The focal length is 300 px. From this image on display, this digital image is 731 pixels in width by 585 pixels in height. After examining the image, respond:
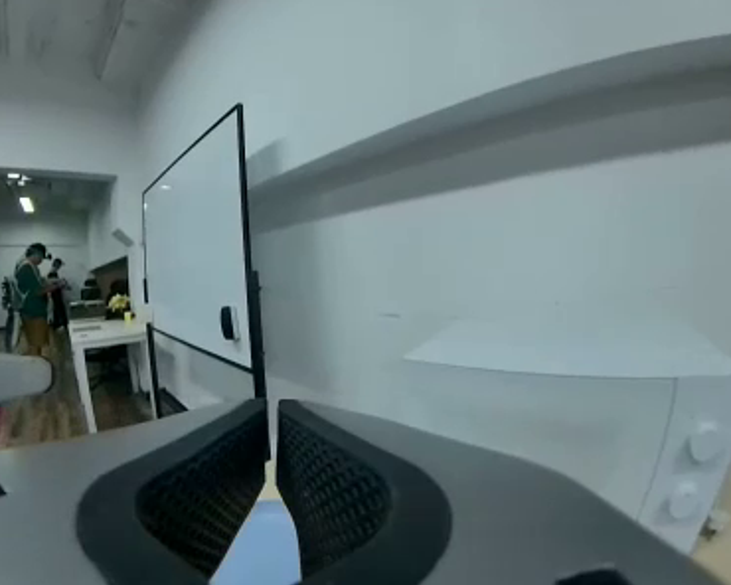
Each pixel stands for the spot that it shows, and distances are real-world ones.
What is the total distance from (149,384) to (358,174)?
2.420m

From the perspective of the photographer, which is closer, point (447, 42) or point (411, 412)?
point (411, 412)

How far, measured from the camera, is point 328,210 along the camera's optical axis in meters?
1.030

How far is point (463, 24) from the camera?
541mm

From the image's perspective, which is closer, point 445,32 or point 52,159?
point 445,32

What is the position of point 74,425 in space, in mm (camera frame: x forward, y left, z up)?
(1470, 2078, -1112)

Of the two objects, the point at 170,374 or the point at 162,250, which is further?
the point at 170,374

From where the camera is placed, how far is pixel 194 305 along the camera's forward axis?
107.7 centimetres

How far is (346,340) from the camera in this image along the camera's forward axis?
1039mm

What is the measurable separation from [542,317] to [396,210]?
0.482m

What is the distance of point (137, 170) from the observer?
2000 mm

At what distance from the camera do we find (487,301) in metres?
0.776

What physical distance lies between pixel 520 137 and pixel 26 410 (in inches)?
138.11

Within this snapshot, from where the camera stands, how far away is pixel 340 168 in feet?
3.178

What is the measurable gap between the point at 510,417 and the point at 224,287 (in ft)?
2.856

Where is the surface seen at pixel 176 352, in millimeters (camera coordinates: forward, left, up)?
(1959, 1407, -502)

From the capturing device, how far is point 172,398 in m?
2.078

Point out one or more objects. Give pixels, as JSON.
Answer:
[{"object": "blue plate", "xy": [253, 576]}]
